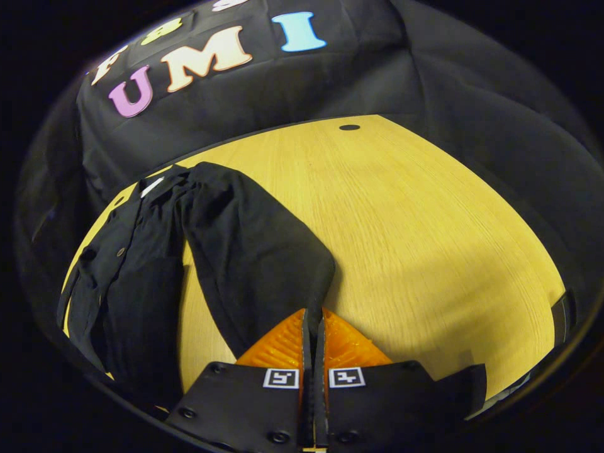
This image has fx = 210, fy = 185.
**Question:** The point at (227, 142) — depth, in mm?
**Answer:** approximately 795 millimetres

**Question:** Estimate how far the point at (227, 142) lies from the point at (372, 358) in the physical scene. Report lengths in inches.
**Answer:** approximately 37.0 inches

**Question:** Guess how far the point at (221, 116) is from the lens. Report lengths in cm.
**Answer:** approximately 69.5 centimetres

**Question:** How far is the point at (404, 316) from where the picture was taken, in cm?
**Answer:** approximately 12.5 centimetres

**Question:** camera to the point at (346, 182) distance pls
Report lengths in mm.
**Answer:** approximately 270 millimetres

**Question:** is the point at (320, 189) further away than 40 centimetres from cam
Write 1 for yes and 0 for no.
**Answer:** 0

